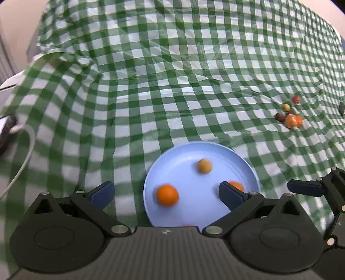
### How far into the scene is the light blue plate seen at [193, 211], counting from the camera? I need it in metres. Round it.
0.25

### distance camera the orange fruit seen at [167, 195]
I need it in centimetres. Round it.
24

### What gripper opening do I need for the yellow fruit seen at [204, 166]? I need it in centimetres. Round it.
3

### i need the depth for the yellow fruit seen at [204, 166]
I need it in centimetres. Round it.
28

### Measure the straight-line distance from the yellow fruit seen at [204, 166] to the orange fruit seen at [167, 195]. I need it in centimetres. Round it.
9

